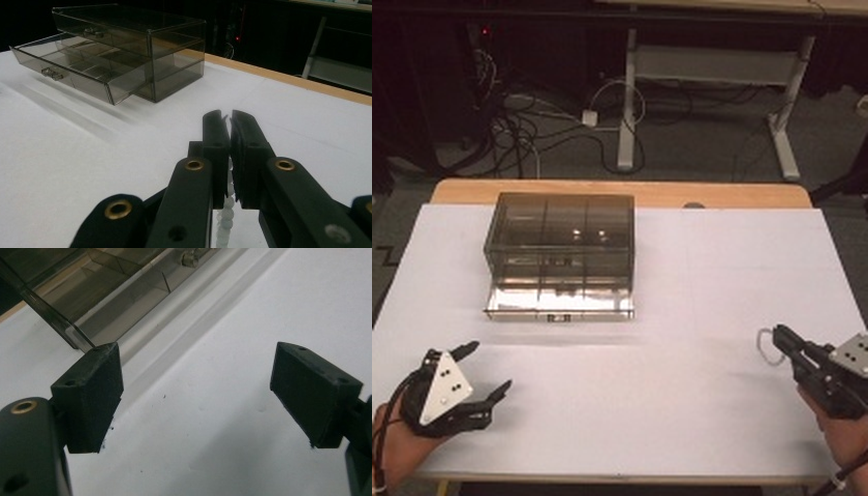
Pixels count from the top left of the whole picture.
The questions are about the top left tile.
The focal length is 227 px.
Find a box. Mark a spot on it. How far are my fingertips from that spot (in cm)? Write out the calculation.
Where the fingertips would meet: pixel (226, 136), depth: about 11.2 cm
Box: pixel (129, 35), depth: about 31.0 cm
Forward = object depth - fingertip depth = 31.0 - 11.2 = 19.8 cm
Right of the fingertips: about -11.8 cm
Down from the fingertips: about -12.9 cm
Total distance = sqrt(forward^2 + right^2 + down^2) = sqrt(19.8^2 + (-11.8)^2 + (-12.9)^2) = 26.4 cm
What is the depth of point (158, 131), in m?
0.29
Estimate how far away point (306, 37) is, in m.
1.51
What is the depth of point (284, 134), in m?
0.30
